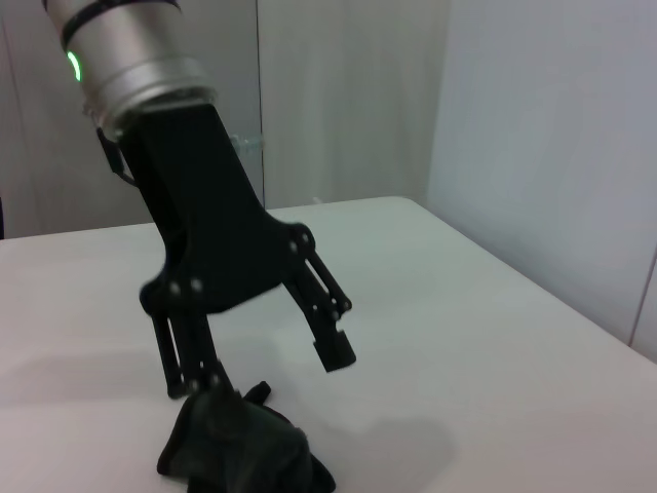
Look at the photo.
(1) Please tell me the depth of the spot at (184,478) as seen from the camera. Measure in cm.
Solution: Looks like 39.6 cm.
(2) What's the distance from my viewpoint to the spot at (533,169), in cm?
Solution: Looks like 68.1 cm.
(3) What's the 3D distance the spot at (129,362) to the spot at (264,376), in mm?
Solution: 111 mm
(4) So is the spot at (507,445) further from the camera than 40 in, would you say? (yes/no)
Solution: no
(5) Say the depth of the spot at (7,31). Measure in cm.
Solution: About 123.9 cm from the camera.
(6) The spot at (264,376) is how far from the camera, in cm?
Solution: 49.2 cm or so.
